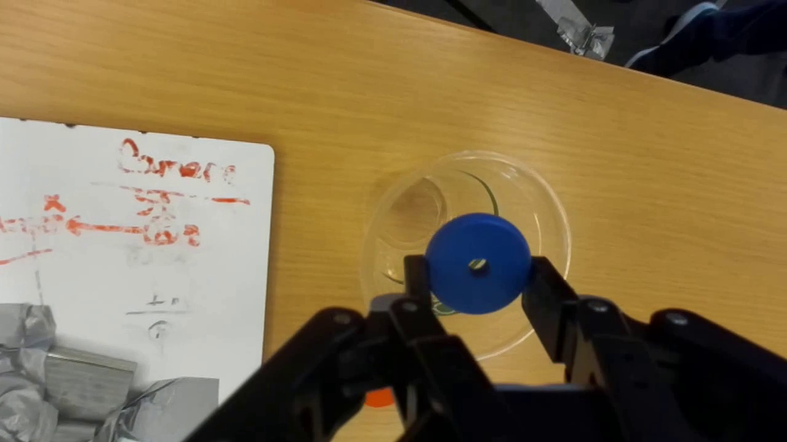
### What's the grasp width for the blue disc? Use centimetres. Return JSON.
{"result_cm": 3.5}

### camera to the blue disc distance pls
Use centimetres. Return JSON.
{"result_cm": 15.4}

